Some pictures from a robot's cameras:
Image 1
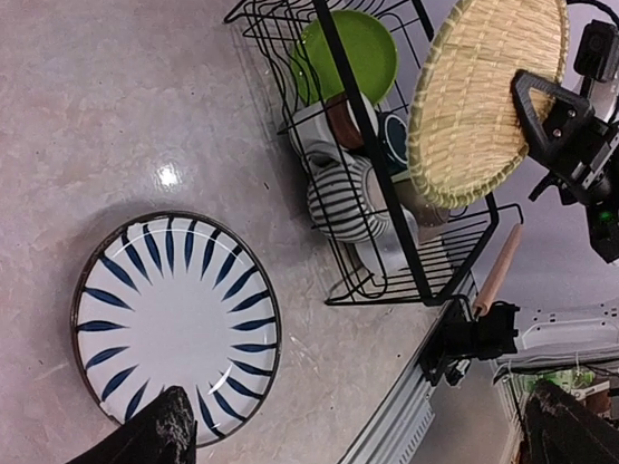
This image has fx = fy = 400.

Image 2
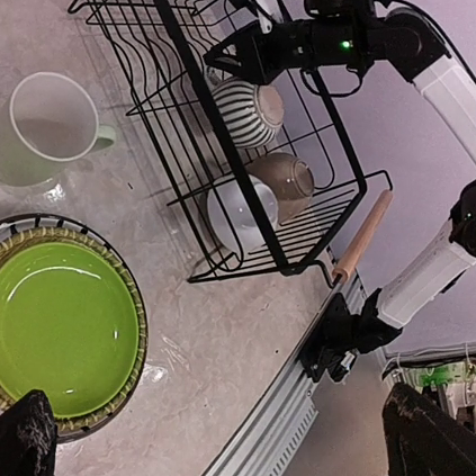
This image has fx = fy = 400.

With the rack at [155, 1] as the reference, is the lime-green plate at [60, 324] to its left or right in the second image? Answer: left
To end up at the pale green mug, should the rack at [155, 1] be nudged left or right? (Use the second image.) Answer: left
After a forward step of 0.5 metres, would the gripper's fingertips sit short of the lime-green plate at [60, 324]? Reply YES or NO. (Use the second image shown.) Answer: NO
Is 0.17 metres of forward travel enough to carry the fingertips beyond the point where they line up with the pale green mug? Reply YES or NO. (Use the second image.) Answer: NO
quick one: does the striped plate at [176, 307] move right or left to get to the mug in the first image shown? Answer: right
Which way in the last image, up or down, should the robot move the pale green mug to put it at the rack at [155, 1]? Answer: up
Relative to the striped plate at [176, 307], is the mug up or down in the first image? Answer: up
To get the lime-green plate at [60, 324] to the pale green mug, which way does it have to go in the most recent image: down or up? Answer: up
